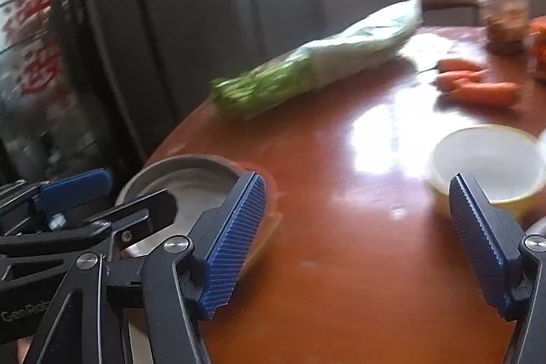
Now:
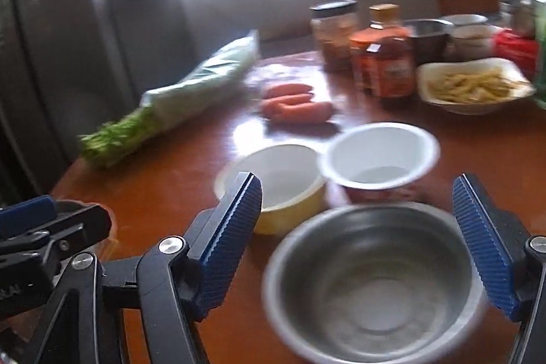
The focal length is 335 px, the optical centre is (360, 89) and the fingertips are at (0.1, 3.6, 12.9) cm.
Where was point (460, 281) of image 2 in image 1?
out of view
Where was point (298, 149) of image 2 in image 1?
[503, 135]
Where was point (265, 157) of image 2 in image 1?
[464, 138]
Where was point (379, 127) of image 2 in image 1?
out of view
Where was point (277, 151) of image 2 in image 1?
[478, 133]
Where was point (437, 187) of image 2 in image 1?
out of view
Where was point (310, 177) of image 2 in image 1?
[532, 168]
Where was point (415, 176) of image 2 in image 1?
out of view
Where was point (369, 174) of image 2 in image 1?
out of view
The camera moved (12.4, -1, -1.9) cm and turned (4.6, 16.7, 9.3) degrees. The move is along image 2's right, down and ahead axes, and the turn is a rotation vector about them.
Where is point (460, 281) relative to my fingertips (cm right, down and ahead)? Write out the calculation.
In image 1: out of view, so can't triangulate
Depth by eye ≈ 19.5 cm
Right of the camera ≈ 6.9 cm
Down from the camera ≈ 13.2 cm
From the fingertips = (right, down, depth) − fingertips = (6.9, 13.2, 19.5) − (0.1, 3.6, 12.9) = (6.8, 9.6, 6.6) cm
Would closing now pinch that exact spot? no
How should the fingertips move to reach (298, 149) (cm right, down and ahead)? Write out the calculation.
In image 1: (503, 135)
Lens distortion: too large to triangulate
Depth by eye ≈ 34.9 cm
Right of the camera ≈ -6.6 cm
Down from the camera ≈ 6.4 cm
From the fingertips = (right, down, depth) − fingertips = (-6.6, 6.4, 34.9) − (0.1, 3.6, 12.9) = (-6.7, 2.8, 22.0) cm
Would closing now pinch that exact spot? no
